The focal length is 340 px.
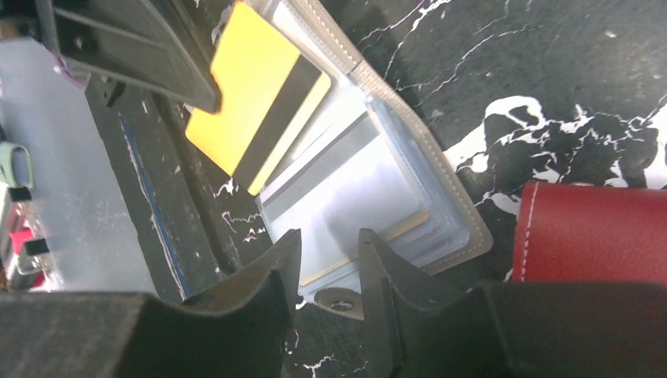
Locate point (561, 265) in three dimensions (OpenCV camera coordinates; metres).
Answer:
(0.069, 0.022, 0.102)

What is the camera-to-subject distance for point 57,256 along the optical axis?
23.01 inches

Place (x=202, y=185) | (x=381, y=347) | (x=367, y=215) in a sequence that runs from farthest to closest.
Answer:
1. (x=202, y=185)
2. (x=367, y=215)
3. (x=381, y=347)

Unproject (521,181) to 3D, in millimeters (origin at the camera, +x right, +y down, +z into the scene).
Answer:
(75, -4, 136)

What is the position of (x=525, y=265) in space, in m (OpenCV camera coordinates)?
(0.061, 0.023, 0.108)

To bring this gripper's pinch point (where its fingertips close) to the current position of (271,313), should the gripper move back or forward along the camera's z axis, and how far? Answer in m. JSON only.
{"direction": "back", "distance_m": 0.054}

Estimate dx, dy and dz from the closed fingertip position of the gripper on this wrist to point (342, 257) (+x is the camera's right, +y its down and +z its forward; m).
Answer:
(0.006, 0.012, 0.013)

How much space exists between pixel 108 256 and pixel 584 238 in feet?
1.615

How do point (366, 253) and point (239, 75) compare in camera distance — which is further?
point (239, 75)

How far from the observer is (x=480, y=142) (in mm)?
143

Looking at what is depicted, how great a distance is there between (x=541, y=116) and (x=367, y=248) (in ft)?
0.271

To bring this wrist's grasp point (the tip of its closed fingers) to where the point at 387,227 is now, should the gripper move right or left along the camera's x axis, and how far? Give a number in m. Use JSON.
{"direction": "right", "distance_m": 0.025}

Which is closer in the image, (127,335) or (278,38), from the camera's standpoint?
(127,335)

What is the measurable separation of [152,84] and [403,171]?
13.2cm

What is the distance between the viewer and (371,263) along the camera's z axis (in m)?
0.118

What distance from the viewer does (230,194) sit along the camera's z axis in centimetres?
25.4

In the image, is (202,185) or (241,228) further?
(202,185)

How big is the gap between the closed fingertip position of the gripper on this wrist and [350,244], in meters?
0.014

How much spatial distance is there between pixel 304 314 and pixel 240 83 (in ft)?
0.485

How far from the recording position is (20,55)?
1.765 ft

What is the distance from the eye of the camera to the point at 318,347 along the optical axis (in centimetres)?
22.0

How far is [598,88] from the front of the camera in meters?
0.117

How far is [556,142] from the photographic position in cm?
12.7

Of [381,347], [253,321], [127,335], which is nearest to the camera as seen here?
[127,335]

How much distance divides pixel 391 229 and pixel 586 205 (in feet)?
0.225

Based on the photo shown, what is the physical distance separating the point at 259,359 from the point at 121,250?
1.296 ft

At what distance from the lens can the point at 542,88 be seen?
127mm
